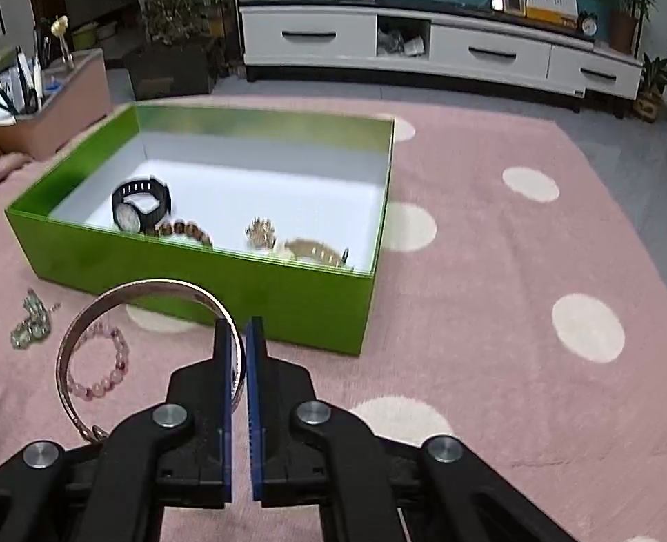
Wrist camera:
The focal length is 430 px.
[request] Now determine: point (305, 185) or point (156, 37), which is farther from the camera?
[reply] point (156, 37)
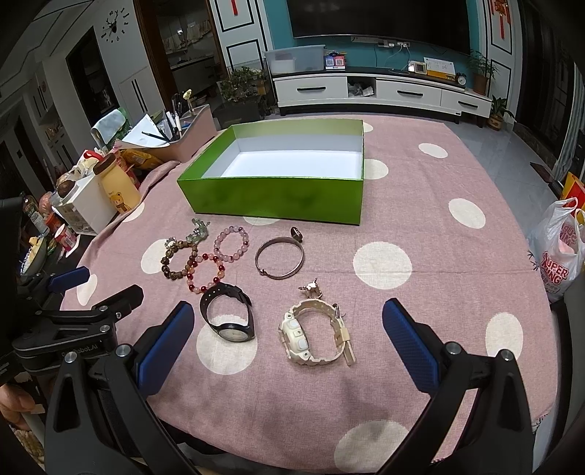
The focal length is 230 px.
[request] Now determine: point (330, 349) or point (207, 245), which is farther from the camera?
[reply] point (207, 245)
